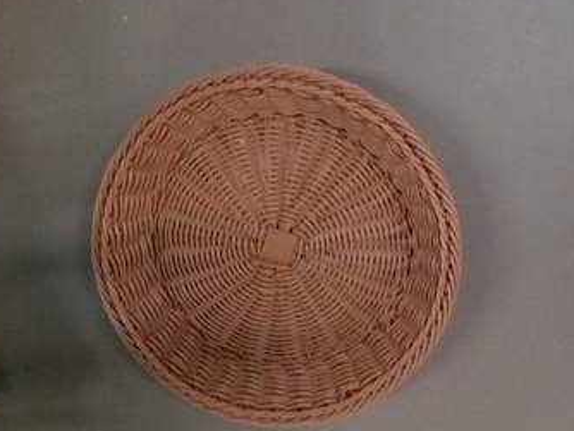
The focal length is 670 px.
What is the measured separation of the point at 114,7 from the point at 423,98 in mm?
260

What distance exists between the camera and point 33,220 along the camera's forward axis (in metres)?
0.60

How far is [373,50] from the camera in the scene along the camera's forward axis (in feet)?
1.77

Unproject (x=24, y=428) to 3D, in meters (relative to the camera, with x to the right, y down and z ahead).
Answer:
(-0.253, 0.207, 0.650)

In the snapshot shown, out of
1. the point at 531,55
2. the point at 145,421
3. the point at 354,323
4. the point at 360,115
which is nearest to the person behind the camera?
the point at 360,115

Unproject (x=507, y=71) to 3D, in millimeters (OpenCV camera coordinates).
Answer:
(177, -115, 529)

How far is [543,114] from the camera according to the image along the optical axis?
1.743 feet

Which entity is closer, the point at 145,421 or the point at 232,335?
the point at 232,335

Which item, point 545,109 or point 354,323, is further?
point 354,323

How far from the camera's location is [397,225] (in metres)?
0.55

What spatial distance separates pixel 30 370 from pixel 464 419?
409 millimetres

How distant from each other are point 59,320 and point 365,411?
0.961ft

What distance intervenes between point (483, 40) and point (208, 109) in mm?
223

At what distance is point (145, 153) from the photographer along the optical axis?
1.745ft

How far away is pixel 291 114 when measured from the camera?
537 millimetres

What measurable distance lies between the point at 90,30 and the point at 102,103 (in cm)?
5.9

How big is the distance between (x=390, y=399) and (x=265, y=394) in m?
0.12

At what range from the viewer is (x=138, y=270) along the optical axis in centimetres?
56.9

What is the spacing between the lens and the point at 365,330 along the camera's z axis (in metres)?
0.57

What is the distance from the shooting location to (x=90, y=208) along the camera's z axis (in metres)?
0.59

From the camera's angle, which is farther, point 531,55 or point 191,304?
point 191,304

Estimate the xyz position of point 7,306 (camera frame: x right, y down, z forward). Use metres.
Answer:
(-0.254, 0.084, 0.625)

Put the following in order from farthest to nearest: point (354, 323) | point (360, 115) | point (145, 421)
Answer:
point (145, 421)
point (354, 323)
point (360, 115)
